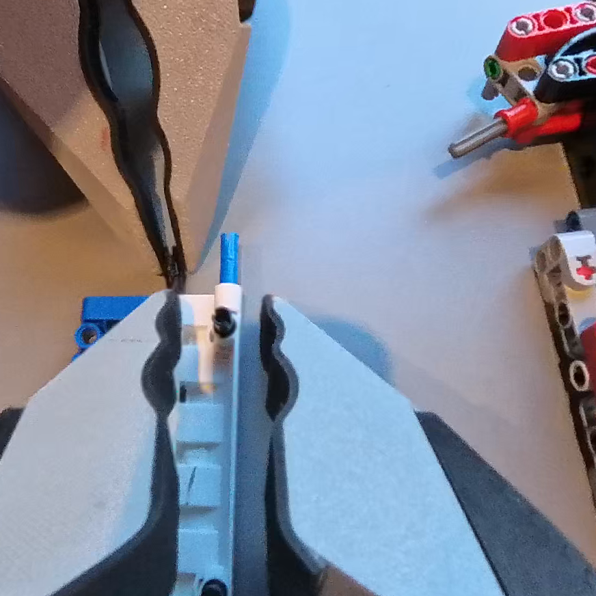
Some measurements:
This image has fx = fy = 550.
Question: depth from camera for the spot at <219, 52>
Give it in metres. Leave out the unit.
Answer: 0.133

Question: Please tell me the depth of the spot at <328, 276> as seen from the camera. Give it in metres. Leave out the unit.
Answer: 0.164

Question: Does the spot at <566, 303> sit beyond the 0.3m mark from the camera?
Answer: no

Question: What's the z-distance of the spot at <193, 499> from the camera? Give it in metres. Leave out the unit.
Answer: 0.131

